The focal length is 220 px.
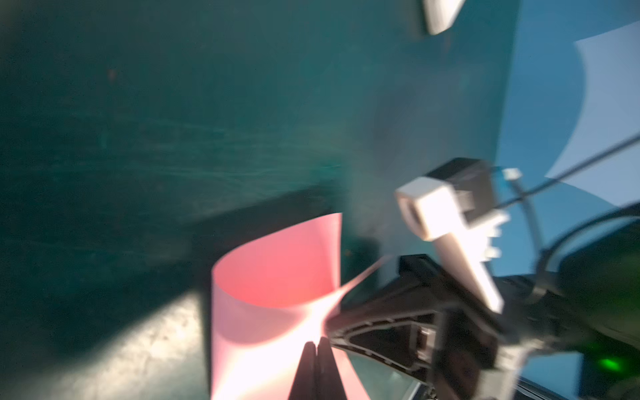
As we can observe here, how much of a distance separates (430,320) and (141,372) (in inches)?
6.30

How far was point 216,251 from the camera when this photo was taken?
0.351ft

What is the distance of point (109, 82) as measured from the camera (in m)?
0.074

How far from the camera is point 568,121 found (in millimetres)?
387

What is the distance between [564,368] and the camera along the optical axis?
498 mm

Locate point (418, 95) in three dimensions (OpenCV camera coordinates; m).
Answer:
(0.093, -0.104, 0.203)

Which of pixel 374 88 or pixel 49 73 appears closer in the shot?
pixel 49 73

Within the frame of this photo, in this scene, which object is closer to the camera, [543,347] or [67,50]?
[67,50]

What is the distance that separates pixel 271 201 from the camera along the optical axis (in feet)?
0.401

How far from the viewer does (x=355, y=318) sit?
163 millimetres

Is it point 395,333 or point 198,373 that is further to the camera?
point 395,333

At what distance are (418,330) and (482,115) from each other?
336 millimetres

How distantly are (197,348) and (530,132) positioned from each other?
0.589 meters

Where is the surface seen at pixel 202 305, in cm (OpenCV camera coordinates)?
(-5.4, 3.9, 10.8)

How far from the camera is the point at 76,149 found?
0.235 feet

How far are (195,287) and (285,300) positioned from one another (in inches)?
2.19

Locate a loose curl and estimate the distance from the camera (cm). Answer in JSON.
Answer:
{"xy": [277, 277], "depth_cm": 13.4}

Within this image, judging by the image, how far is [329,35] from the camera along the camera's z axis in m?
0.127
